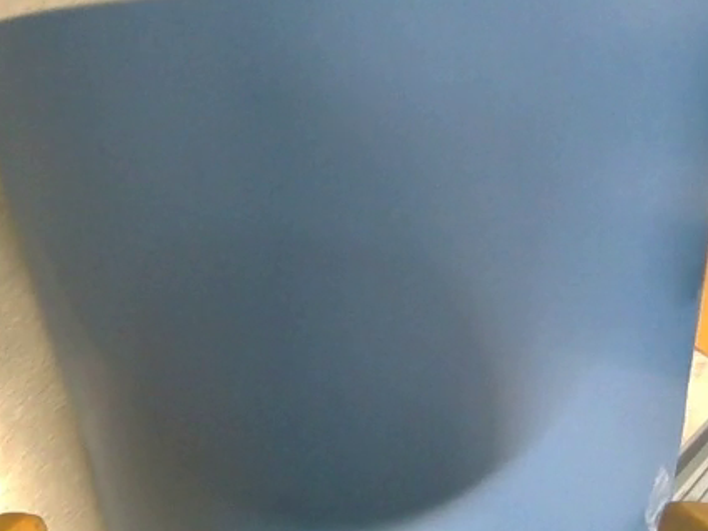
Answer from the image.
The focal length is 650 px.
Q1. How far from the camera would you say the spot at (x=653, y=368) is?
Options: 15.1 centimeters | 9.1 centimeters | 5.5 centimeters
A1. 15.1 centimeters

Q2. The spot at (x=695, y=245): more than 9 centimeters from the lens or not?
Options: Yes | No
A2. Yes

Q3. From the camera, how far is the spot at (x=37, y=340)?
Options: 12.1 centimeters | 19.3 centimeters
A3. 12.1 centimeters

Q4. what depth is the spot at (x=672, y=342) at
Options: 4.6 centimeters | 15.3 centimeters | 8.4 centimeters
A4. 15.3 centimeters

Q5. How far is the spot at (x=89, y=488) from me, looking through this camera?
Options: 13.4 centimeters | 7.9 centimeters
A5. 13.4 centimeters

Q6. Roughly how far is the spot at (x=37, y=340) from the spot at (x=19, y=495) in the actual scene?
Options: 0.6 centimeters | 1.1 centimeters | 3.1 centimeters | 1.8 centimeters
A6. 3.1 centimeters

